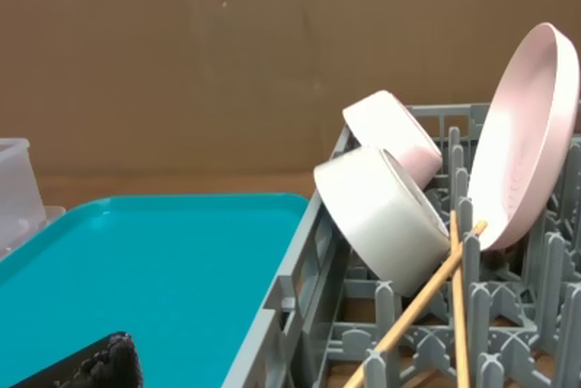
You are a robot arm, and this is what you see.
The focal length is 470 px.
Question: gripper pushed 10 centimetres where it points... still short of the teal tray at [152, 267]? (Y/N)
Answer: Y.

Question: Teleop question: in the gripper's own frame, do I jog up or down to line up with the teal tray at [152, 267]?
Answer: Down.

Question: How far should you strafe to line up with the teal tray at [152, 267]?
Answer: Left: 21.1 centimetres.

